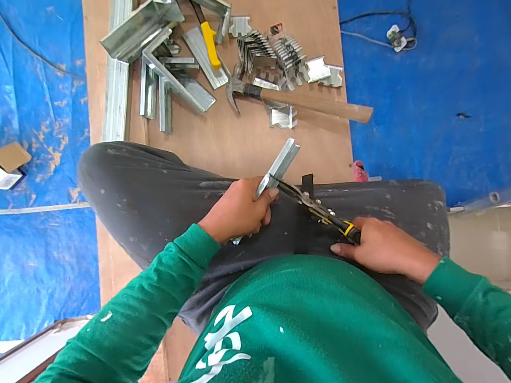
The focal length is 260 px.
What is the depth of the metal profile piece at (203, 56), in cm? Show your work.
Opposite edges: (190, 29), (223, 85)
Physical size across the line of sight: about 15.1 cm
Size in the image = sqrt((223 - 190)^2 + (85 - 29)^2) = 65 px
Distance from the camera = focal length * physical size / size in the image = 260 * 15.1 / 65 = 60.4 cm
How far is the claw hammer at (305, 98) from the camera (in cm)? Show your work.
Opposite edges: (230, 76), (367, 122)
Physical size across the line of sight: about 31.0 cm
Size in the image = sqrt((367 - 230)^2 + (122 - 76)^2) = 145 px
Distance from the camera = focal length * physical size / size in the image = 260 * 31.0 / 145 = 55.6 cm
